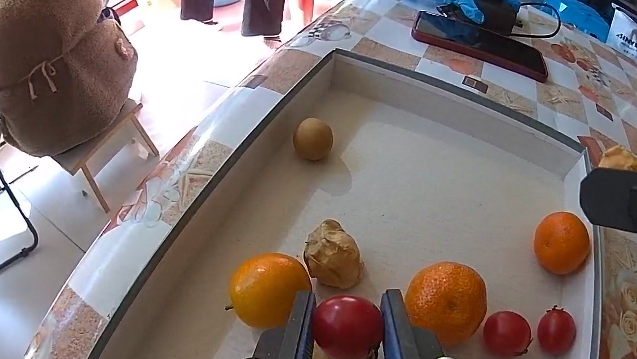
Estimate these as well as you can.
Making a collage where they overlap and the real depth order is kept, which of the red tomato near <347, 324> or the brown round fruit near <312, 140> goes behind?
=> the brown round fruit
Suppose the brown round fruit near <312, 140> and the small orange near <447, 293> switched positions. On which side of the small orange near <447, 293> would the brown round fruit near <312, 140> then be, left or right?
=> right
Copying the photo's arrangement of the small orange near <447, 293> and the red tomato near <347, 324> onto a shelf, which side would the red tomato near <347, 324> occupy, right or left?
=> left
